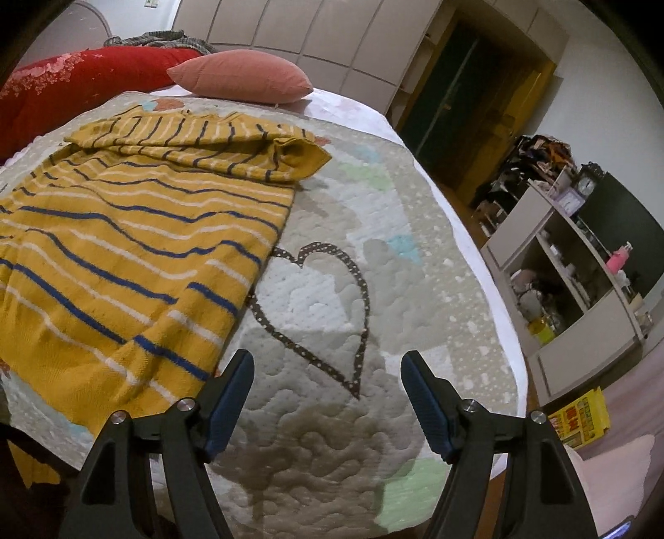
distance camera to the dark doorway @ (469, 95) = 212.3 cm
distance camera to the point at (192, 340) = 12.2 cm
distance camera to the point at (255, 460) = 11.9 cm
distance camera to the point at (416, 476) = 13.6 cm
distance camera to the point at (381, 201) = 33.3 cm
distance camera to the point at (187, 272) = 15.3 cm
